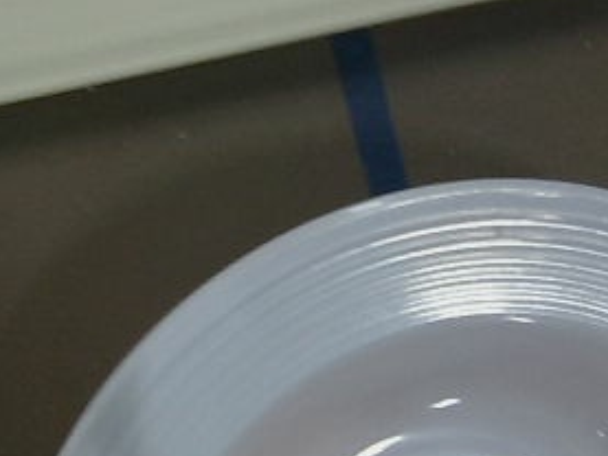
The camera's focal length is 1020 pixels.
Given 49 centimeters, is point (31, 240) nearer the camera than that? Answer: Yes.
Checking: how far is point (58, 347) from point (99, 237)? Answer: Approx. 2.8 centimeters.
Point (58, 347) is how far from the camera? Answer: Approx. 23.4 centimeters.
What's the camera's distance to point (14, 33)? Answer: Approx. 22.9 centimeters.
